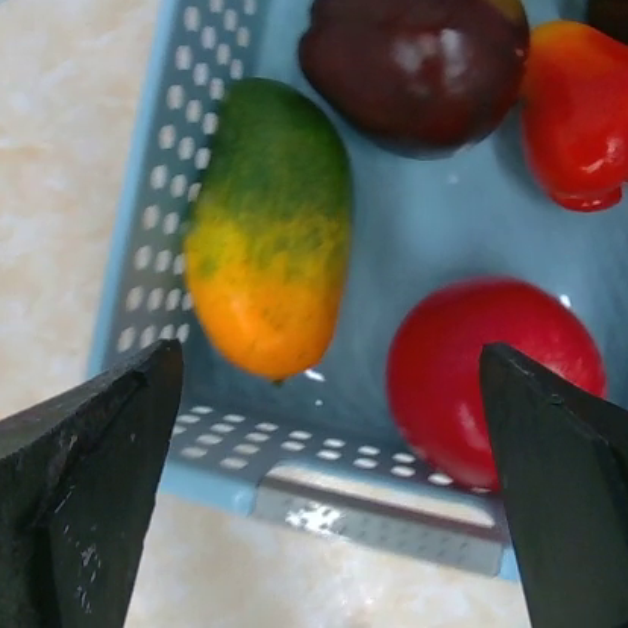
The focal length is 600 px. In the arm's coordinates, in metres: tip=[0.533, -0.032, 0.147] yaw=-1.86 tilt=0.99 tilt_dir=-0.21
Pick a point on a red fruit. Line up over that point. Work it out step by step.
Red fruit: pixel (469, 316)
Spot straight below the gripper: (368, 342)
Offset right in the picture ≈ 0.040 m
Offset up in the picture ≈ 0.011 m
Picture right, in the arm's axes = (cos(yaw), sin(yaw)) = (cos(-1.86), sin(-1.86)) = (-0.285, -0.958)
Picture up, in the arm's axes = (-sin(yaw), cos(yaw)) = (0.958, -0.285)
Move = offset right × picture right + offset up × picture up = 0.040 × (-0.285, -0.958) + 0.011 × (0.958, -0.285) = (-0.001, -0.041) m
Target = tip + move = (0.533, -0.032) + (-0.001, -0.041) = (0.532, -0.073) m
Distance to move = √((-0.001)² + (-0.041)²) = 0.041 m
Lined up before the move (within 0.02 m)? 0.041 ≥ 0.02, so no
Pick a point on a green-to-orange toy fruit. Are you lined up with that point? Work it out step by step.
Green-to-orange toy fruit: pixel (270, 219)
Spot straight below the gripper: (368, 342)
Offset right in the picture ≈ -0.030 m
Offset up in the picture ≈ 0.046 m
Picture right, in the arm's axes = (cos(yaw), sin(yaw)) = (cos(-1.86), sin(-1.86)) = (-0.285, -0.958)
Picture up, in the arm's axes = (-sin(yaw), cos(yaw)) = (0.958, -0.285)
Move = offset right × picture right + offset up × picture up = -0.030 × (-0.285, -0.958) + 0.046 × (0.958, -0.285) = (0.053, 0.016) m
Target = tip + move = (0.533, -0.032) + (0.053, 0.016) = (0.586, -0.016) m
Distance to move = √(0.053² + 0.016²) = 0.055 m
Lined up (within 0.02 m)? 0.055 ≥ 0.02, so no
